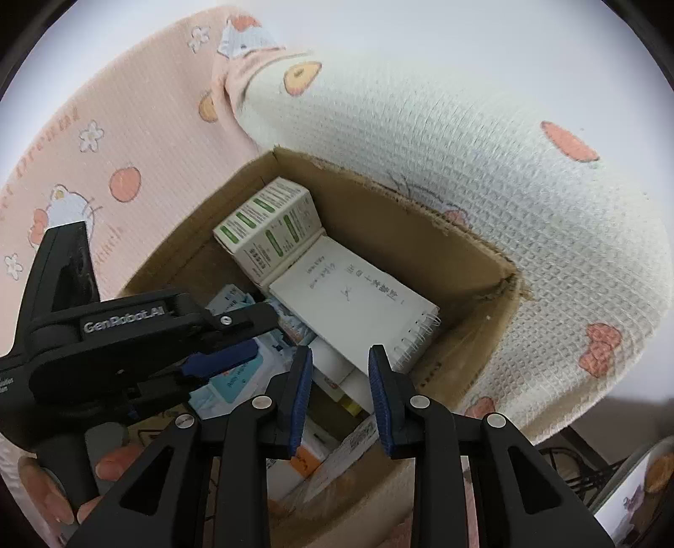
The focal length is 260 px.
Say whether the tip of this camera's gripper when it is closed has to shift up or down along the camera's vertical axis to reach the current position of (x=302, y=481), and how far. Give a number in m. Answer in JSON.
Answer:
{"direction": "down", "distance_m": 0.153}

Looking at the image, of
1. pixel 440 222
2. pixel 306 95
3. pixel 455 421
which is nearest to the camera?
pixel 455 421

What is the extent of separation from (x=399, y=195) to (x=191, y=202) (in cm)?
39.1

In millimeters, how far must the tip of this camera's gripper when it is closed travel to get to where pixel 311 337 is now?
94

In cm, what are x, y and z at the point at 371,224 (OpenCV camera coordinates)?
(2.9, -4.6, 20.2)

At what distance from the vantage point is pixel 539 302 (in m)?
0.178

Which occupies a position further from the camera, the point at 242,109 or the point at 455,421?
the point at 242,109

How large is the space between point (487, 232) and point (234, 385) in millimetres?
287

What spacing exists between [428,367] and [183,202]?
1.489 ft

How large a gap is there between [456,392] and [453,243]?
91 mm

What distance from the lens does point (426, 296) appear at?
211 mm

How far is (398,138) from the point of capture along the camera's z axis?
0.598ft

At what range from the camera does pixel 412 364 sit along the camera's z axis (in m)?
0.187

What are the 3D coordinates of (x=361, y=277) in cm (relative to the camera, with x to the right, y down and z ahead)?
(2.2, -0.5, 22.1)

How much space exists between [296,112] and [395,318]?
232mm

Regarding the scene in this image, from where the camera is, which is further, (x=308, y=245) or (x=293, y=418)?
(x=308, y=245)

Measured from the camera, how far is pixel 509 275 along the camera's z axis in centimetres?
13.3

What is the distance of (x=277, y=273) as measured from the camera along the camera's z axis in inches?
9.38

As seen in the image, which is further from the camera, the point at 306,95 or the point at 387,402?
the point at 306,95

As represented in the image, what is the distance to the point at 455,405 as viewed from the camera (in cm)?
10.7

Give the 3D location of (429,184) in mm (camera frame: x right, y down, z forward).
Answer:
(75, -78, 188)

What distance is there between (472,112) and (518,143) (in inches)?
1.56

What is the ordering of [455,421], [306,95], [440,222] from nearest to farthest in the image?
[455,421] < [440,222] < [306,95]

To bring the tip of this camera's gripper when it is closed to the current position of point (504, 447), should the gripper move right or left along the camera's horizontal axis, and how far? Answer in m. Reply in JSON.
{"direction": "right", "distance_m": 0.047}

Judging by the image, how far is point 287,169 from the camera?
0.226 metres

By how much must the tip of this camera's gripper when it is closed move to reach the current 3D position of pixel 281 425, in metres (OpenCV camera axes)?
(-0.018, 0.008, -0.058)

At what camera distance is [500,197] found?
0.497 feet
